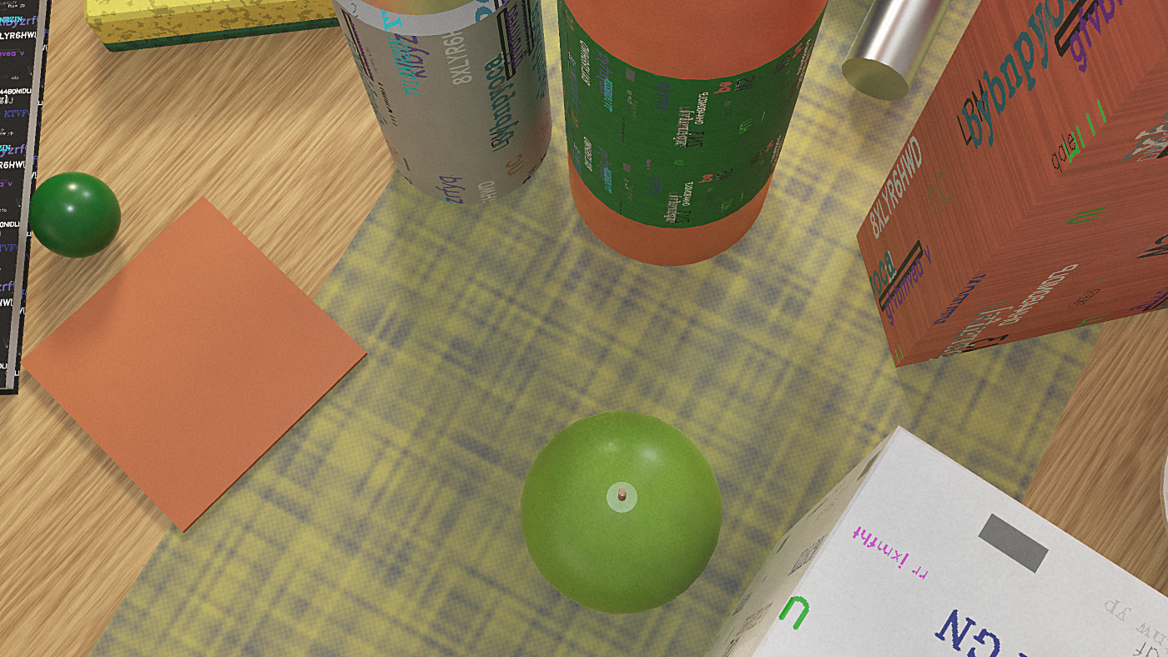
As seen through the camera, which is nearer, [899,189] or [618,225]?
[899,189]

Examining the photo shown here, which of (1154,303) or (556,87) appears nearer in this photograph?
(1154,303)

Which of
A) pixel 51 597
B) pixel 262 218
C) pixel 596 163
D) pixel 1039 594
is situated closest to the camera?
pixel 1039 594

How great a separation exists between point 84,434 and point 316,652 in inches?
4.64

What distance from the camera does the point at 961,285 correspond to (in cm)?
38.3

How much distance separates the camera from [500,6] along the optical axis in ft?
1.202

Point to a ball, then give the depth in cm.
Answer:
(74, 214), 46.4 cm

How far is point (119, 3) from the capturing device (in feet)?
1.614

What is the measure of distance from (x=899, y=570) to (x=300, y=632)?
0.256m

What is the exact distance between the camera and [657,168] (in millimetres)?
398

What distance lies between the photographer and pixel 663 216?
43.6 cm

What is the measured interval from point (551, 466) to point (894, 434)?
0.165 metres

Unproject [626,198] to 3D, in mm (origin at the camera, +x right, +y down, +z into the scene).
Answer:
(14, -43, 431)

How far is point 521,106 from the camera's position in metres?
0.431

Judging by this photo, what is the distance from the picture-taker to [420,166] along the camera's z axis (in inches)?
18.10

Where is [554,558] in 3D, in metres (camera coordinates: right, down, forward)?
(-0.009, 0.072, 0.406)

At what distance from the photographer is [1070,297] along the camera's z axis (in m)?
0.424

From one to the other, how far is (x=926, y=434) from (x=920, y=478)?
0.688ft
